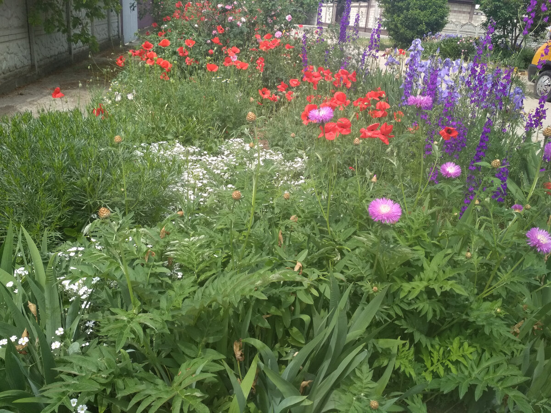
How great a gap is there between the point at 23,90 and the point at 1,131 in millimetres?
4968

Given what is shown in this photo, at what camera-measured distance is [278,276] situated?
1300mm

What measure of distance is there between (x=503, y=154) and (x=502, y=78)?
912 mm

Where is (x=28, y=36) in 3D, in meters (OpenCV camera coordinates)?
(-4.33, -2.99, 7.30)

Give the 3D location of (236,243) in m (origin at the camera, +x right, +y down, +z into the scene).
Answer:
(-0.17, 0.17, 1.86)

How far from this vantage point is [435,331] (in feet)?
5.58

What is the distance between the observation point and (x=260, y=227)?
1.84 meters

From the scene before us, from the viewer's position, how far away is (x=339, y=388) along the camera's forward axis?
4.79ft

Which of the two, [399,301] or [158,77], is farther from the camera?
[158,77]

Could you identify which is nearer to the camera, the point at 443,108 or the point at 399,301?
the point at 399,301

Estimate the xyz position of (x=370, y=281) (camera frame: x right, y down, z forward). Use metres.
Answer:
(0.37, 0.29, 1.62)

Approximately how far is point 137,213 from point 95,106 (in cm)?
211

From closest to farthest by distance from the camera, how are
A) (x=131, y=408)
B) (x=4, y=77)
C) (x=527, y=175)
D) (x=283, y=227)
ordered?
(x=131, y=408), (x=283, y=227), (x=527, y=175), (x=4, y=77)

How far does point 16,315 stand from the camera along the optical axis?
1.42 m

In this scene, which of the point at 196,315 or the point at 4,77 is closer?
the point at 196,315

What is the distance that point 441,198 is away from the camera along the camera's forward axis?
2.39 metres

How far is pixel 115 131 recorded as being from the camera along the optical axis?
2.95 meters

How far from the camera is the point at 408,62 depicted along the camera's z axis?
4.35 meters

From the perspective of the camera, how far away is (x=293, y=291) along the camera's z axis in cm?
160

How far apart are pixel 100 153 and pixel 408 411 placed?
90.7 inches

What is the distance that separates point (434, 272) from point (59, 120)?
2.70 m

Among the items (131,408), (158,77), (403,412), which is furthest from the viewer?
(158,77)

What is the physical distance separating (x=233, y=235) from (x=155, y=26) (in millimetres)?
9704
